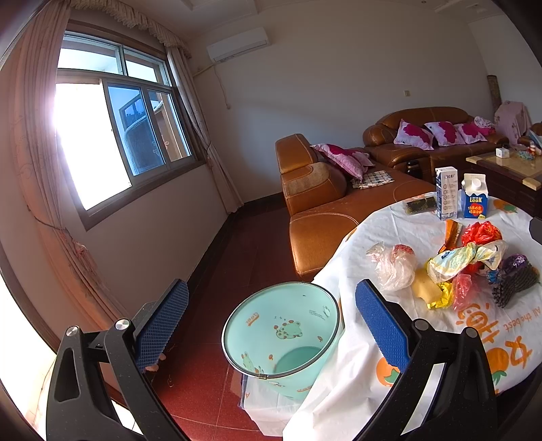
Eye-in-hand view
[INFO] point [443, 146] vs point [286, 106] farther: Point [286, 106].
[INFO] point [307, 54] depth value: 209cm.
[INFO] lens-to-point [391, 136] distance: 209cm.
